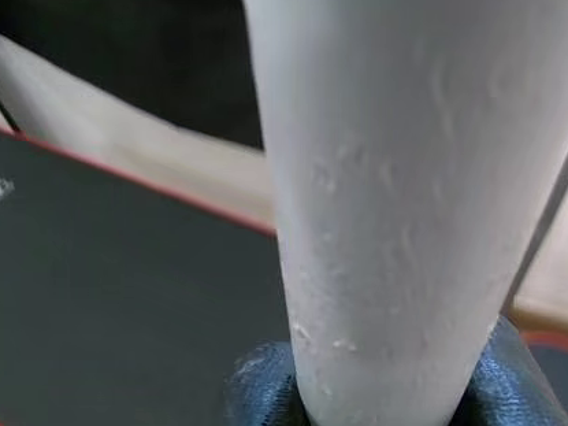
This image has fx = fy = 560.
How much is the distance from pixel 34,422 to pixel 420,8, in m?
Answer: 0.437 metres
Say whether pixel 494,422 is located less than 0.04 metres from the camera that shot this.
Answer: no
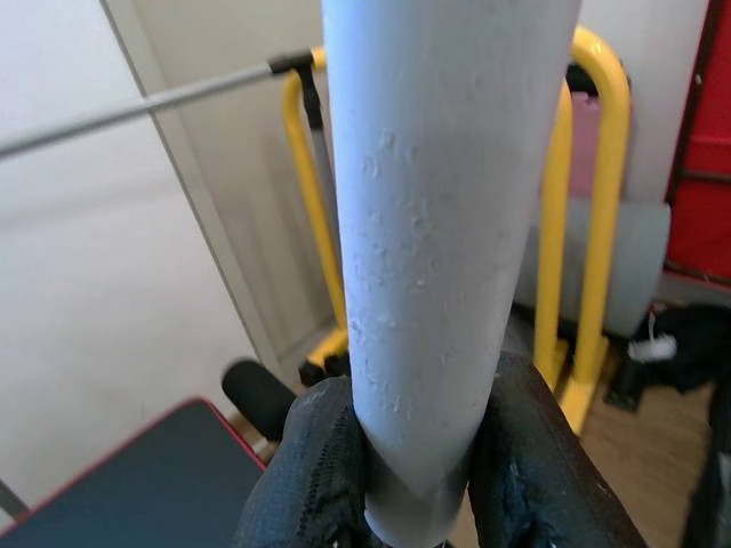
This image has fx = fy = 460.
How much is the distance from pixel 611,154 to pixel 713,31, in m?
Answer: 0.320 metres
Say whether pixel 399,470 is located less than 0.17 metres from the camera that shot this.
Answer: yes
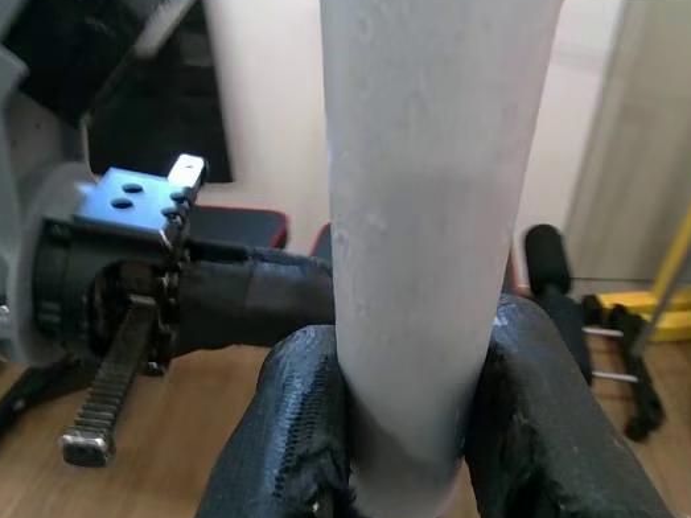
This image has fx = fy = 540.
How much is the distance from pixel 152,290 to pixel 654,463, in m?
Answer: 0.995 metres
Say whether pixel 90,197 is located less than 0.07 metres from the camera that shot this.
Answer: no
